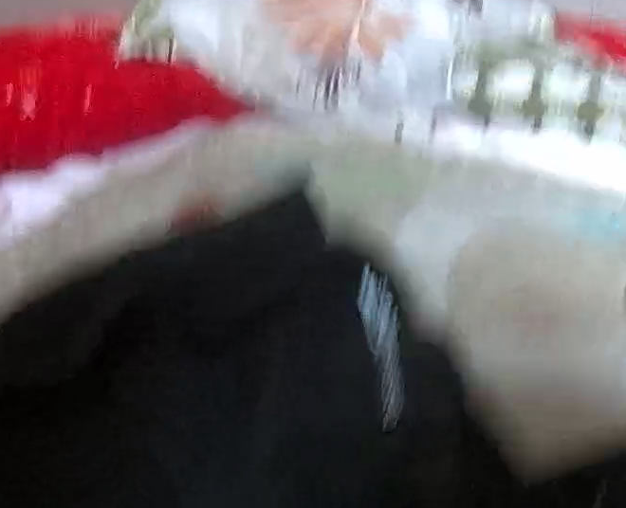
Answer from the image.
Give the range difference of point column 340, row 54 relative to point column 565, row 444. Roughly is fine. -> Approx. 46 cm
Give the range difference of point column 119, row 96 relative to point column 451, row 94. Roughly is fine. -> Approx. 14 cm
So how far away from us is point column 211, row 184 in this picture? Roughly is fine. -> Approx. 49 cm
Tell me which of point column 541, row 456 and point column 545, row 62 sits nearer to the lens. -> Point column 541, row 456
